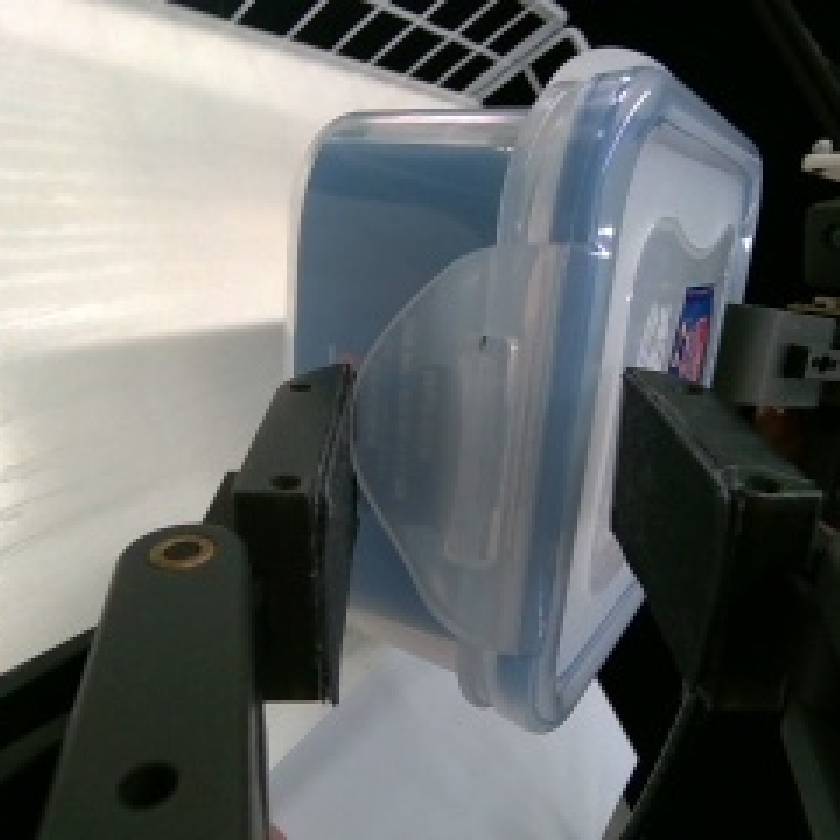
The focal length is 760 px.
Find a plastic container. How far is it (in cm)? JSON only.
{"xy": [523, 246], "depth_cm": 9.7}
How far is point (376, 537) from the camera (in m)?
0.128
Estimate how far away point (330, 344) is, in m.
0.133
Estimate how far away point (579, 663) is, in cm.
14.2
